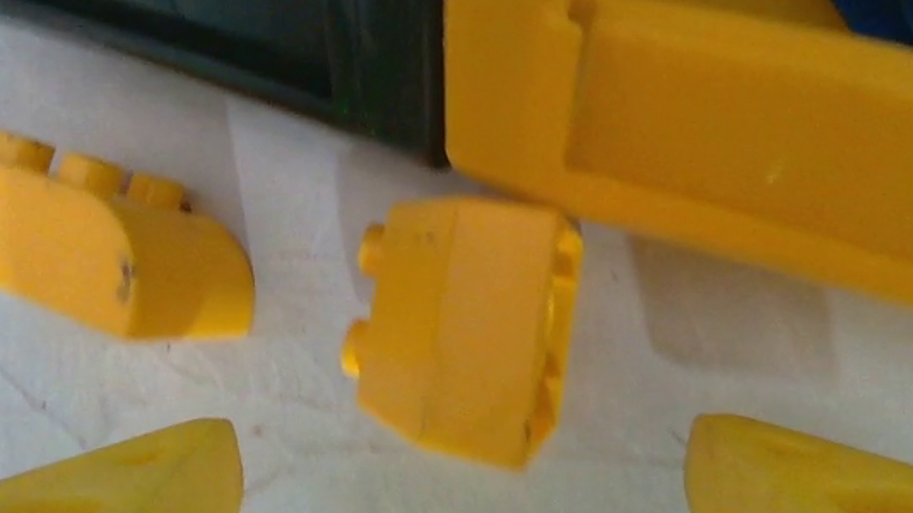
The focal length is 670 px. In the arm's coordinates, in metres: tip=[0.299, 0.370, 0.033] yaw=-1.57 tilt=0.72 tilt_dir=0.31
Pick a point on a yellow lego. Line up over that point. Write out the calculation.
Yellow lego: at (460, 354)
Going straight down, the gripper lands at: (461, 452)
Offset right in the picture ~ 0.004 m
Offset up in the picture ~ 0.013 m
Picture right, in the arm's axes = (cos(yaw), sin(yaw)) = (cos(-1.57), sin(-1.57)) = (0.001, -1.000)
Picture up, in the arm's axes = (-sin(yaw), cos(yaw)) = (1.000, 0.001)
Move = offset right * picture right + offset up * picture up = 0.004 * (0.001, -1.000) + 0.013 * (1.000, 0.001) = (0.013, -0.004) m
New position = tip + move = (0.299, 0.370) + (0.013, -0.004) = (0.312, 0.366) m
Distance to move = sqrt(0.013**2 + (-0.004)**2) = 0.014 m
Lined up before the move (within 0.02 m)? 0.014 < 0.02, so yes
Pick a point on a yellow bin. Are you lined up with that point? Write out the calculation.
Yellow bin: at (657, 76)
Going straight down, the gripper lands at: (461, 452)
Offset right in the picture ~ 0.028 m
Offset up in the picture ~ 0.040 m
Picture right, in the arm's axes = (cos(yaw), sin(yaw)) = (cos(-1.57), sin(-1.57)) = (0.001, -1.000)
Picture up, in the arm's axes = (-sin(yaw), cos(yaw)) = (1.000, 0.001)
Move = offset right * picture right + offset up * picture up = 0.028 * (0.001, -1.000) + 0.040 * (1.000, 0.001) = (0.040, -0.028) m
New position = tip + move = (0.299, 0.370) + (0.040, -0.028) = (0.339, 0.342) m
Distance to move = sqrt(0.040**2 + (-0.028)**2) = 0.049 m
Lined up (within 0.02 m)? 0.049 >= 0.02, so no
